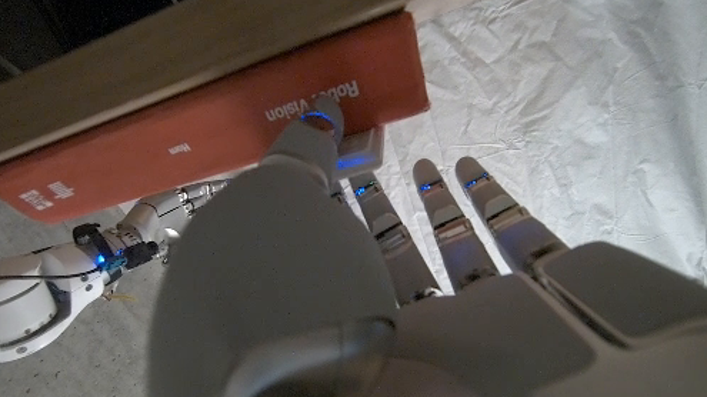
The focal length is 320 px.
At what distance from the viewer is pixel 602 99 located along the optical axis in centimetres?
75.7

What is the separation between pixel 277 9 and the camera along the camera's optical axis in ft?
0.388

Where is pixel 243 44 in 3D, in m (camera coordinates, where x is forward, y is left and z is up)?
(0.124, 0.041, 0.053)

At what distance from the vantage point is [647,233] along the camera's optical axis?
0.851 metres

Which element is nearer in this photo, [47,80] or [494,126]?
[47,80]

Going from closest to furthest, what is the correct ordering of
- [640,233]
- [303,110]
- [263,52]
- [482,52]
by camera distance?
1. [263,52]
2. [303,110]
3. [482,52]
4. [640,233]

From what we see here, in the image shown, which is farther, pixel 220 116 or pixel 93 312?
pixel 93 312

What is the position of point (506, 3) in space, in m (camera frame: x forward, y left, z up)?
(0.731, -0.348, 0.404)

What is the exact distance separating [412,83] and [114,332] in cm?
112.8

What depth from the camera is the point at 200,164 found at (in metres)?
0.168

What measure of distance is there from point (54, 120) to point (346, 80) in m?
0.127

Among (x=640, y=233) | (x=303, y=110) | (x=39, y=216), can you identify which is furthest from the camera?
(x=640, y=233)

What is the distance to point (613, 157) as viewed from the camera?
79.7 centimetres

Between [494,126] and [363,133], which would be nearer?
[363,133]

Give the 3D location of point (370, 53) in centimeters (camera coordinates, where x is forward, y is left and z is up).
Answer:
(13.5, -0.7, 5.5)

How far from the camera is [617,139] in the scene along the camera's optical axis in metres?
0.780

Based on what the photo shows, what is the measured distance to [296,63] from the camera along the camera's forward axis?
0.139 meters

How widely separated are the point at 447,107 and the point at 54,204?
2.595ft

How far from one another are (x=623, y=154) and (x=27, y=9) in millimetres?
1483

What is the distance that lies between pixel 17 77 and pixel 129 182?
0.055 metres

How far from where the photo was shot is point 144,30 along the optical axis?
127mm

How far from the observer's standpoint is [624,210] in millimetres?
839

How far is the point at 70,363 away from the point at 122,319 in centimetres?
16.1
